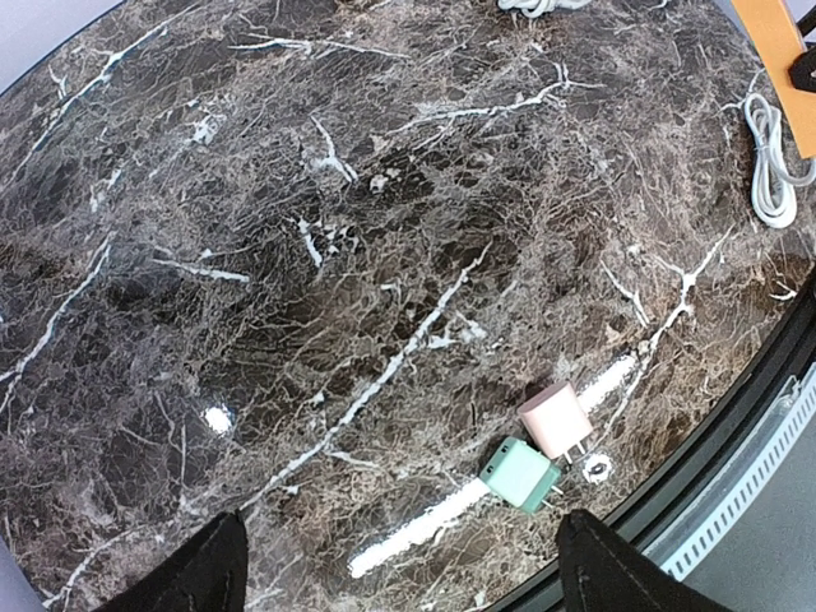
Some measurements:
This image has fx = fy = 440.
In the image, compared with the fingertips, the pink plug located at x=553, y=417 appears higher.
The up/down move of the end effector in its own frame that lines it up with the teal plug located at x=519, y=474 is 13.4 cm down.
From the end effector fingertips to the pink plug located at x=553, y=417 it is 22.4 cm.
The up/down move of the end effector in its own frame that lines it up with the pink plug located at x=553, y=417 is 10.0 cm down.
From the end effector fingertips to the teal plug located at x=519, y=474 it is 21.6 cm.
